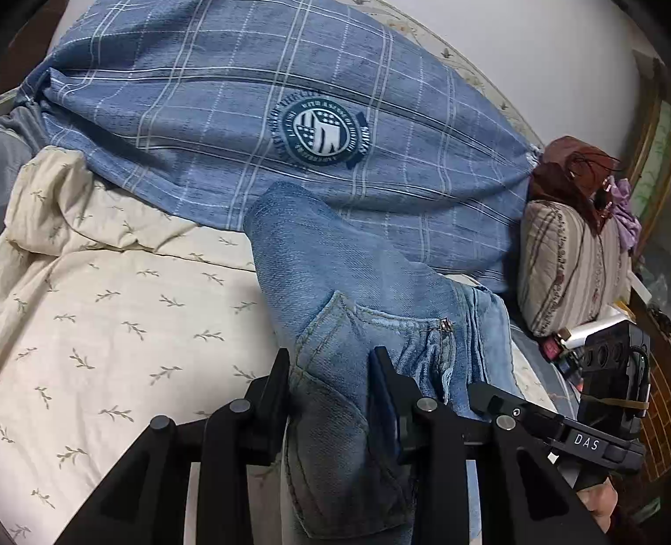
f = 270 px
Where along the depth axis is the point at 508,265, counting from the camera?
Its depth is about 57.6 cm.
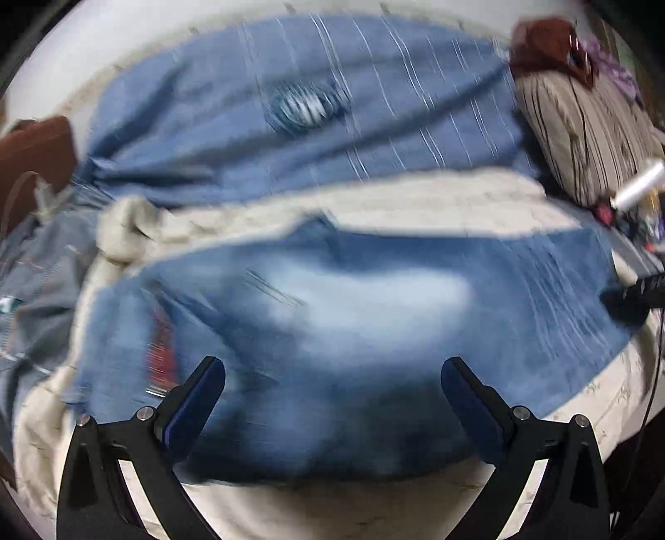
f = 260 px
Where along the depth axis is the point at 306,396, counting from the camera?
Its depth is about 12.0 cm.
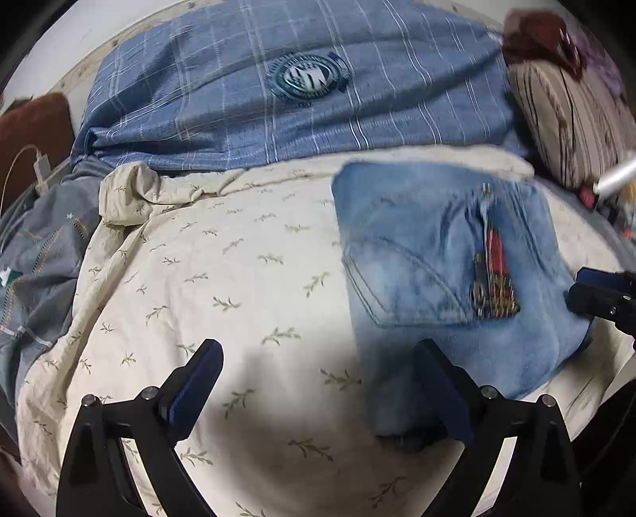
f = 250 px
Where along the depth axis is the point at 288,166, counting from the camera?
Its depth is about 35.5 cm.
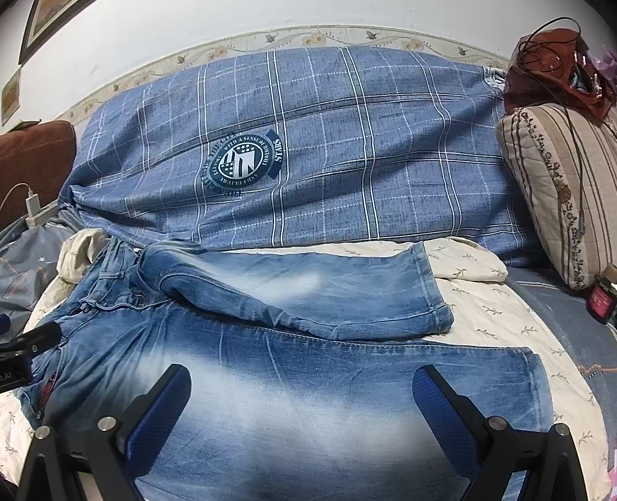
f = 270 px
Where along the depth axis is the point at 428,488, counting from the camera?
Its depth is about 10.8 cm.
